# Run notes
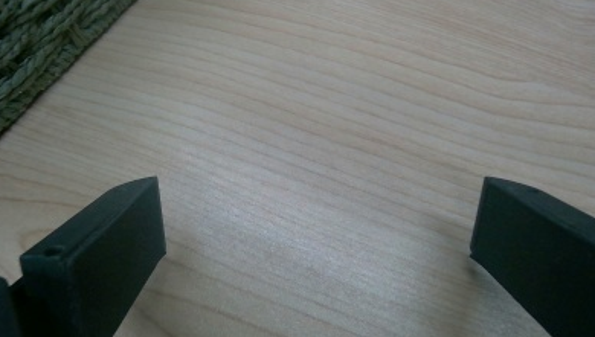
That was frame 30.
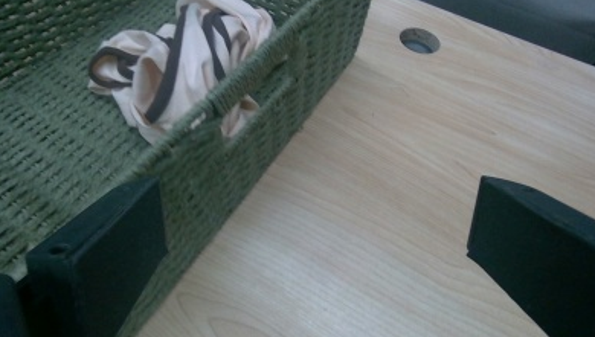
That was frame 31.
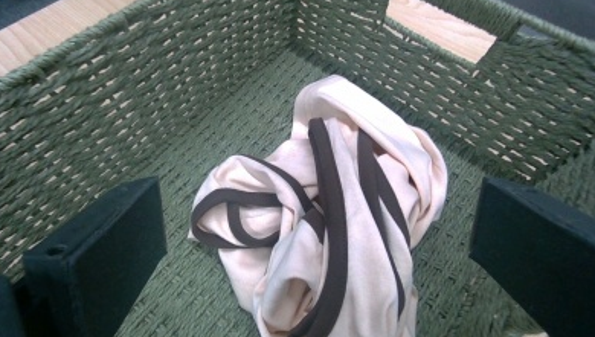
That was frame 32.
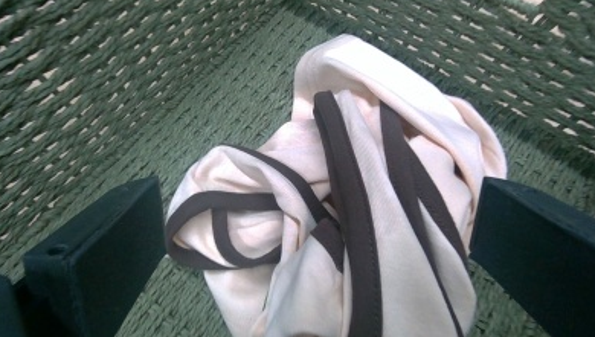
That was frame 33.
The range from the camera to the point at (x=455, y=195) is 13.8 cm.
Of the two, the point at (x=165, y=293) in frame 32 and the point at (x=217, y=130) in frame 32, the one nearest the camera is the point at (x=165, y=293) in frame 32.
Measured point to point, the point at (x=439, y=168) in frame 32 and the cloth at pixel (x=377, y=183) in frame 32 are 5.4 cm apart.
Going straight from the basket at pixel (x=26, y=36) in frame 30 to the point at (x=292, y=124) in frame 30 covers 9.9 cm.
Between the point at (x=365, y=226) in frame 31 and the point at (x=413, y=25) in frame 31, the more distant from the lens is the point at (x=413, y=25) in frame 31.
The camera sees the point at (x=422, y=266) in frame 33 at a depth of 11.2 cm.
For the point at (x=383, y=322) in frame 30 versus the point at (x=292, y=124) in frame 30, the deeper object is the point at (x=292, y=124) in frame 30.
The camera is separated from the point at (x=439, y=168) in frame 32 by 21.9 cm.
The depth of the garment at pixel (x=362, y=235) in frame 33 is 11.9 cm.
